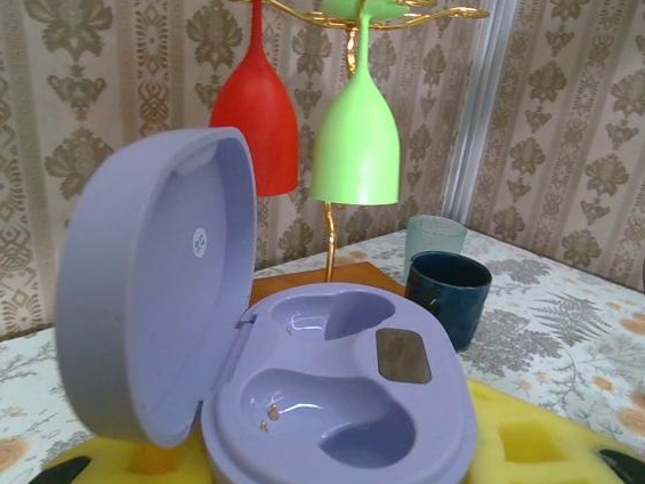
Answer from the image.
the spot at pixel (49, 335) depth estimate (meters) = 0.44
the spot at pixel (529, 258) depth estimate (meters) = 0.77
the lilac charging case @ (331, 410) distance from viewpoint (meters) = 0.07
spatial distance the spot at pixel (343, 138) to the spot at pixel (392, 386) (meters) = 0.33
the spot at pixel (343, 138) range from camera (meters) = 0.38
